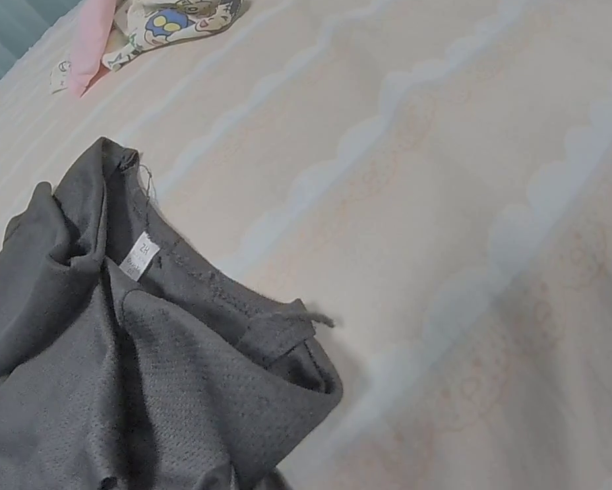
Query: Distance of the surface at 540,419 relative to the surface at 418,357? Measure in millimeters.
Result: 40 mm
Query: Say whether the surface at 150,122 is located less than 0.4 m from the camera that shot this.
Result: Yes
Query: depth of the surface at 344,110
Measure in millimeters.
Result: 160 mm
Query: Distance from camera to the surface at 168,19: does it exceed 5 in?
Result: Yes
